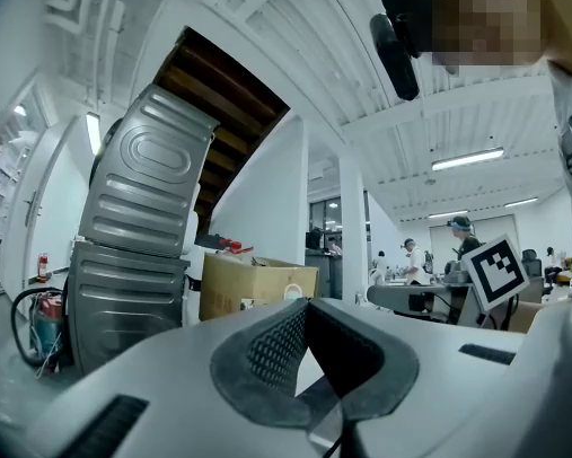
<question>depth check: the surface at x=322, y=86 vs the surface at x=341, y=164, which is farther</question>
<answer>the surface at x=341, y=164</answer>
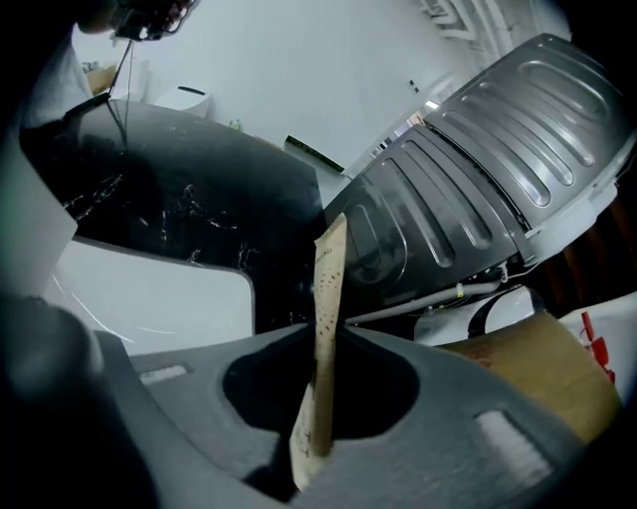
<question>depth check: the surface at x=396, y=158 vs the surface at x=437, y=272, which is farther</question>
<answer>the surface at x=396, y=158</answer>
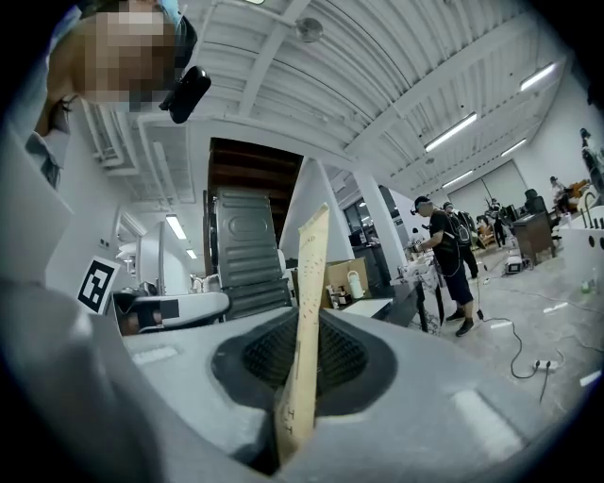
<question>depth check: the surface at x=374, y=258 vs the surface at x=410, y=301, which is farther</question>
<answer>the surface at x=374, y=258</answer>
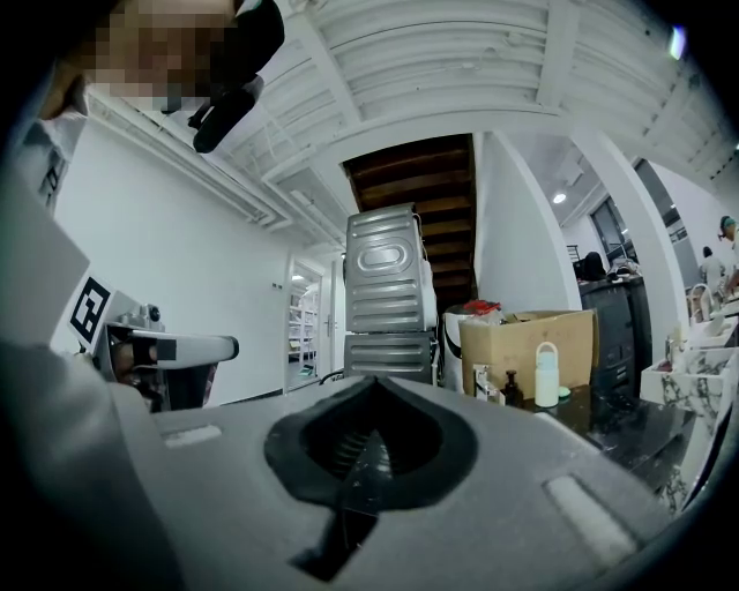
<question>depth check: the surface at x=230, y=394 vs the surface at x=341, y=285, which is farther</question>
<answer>the surface at x=341, y=285</answer>
